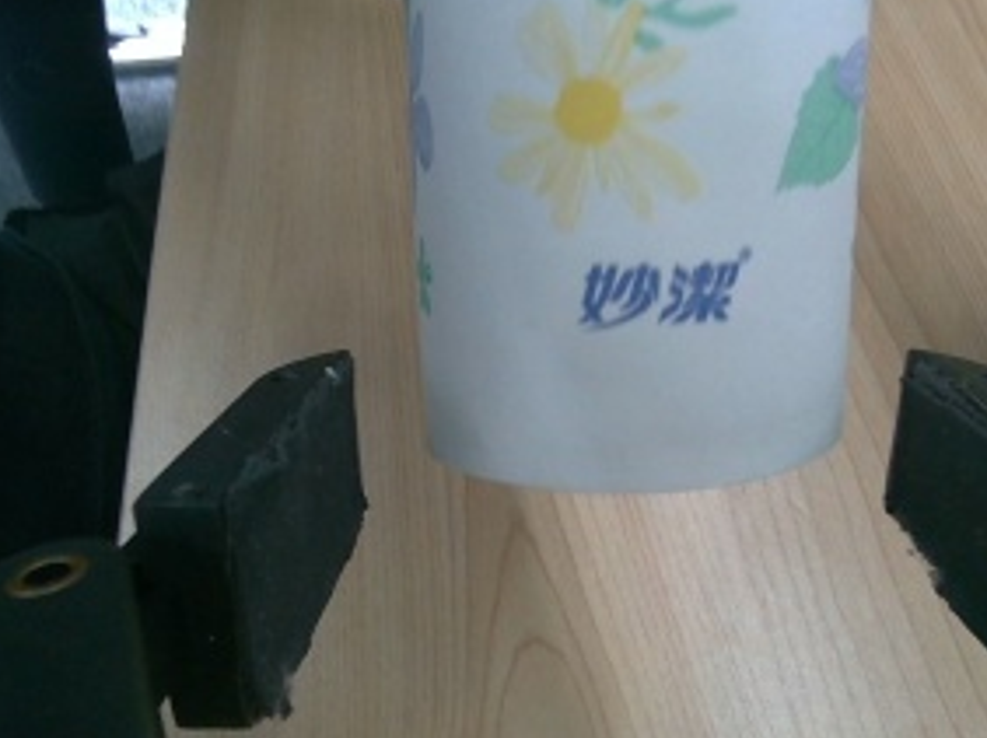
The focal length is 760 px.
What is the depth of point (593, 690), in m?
0.176
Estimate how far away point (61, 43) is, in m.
0.407
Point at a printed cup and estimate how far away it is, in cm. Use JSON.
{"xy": [631, 197], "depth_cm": 9.1}
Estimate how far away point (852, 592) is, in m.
0.190
